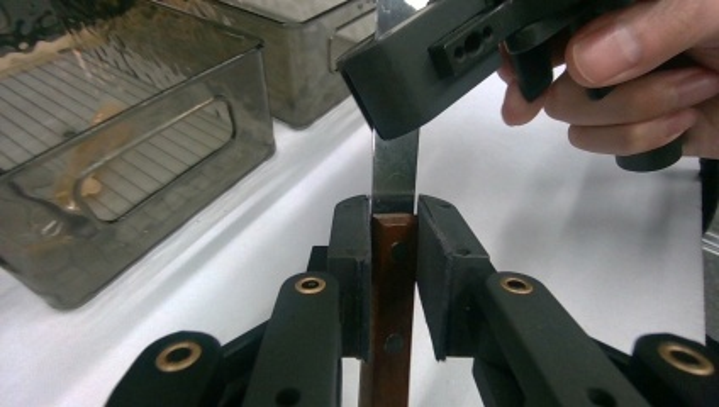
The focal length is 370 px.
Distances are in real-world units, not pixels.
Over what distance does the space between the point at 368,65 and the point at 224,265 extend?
0.474ft

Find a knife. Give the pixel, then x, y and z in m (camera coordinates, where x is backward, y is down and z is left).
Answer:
(394, 255), at (-0.091, 0.013, -0.009)

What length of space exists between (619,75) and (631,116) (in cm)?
4.8

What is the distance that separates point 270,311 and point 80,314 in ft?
0.290

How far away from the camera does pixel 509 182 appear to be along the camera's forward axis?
25.2cm

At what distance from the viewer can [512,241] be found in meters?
0.218

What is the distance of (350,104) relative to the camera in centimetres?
30.1

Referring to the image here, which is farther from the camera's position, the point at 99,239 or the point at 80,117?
the point at 80,117

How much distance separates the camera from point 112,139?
0.496 ft

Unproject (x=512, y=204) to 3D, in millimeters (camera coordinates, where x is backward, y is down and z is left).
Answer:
(-238, 1, -99)

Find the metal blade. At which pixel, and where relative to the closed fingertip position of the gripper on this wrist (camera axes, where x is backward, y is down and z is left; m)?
[394, 165], offset (0.022, -0.017, 0.001)

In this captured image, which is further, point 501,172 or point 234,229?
point 501,172

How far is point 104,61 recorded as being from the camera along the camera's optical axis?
32.4cm

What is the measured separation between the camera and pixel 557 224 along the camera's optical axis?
0.751 ft

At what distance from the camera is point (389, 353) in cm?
9.3

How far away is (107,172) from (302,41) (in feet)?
0.437

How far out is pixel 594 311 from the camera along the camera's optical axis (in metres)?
0.190

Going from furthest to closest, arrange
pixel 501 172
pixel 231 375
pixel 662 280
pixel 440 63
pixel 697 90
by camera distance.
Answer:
pixel 501 172
pixel 662 280
pixel 697 90
pixel 440 63
pixel 231 375

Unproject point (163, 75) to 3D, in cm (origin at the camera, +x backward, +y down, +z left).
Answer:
(-28.6, -10.0, 15.3)
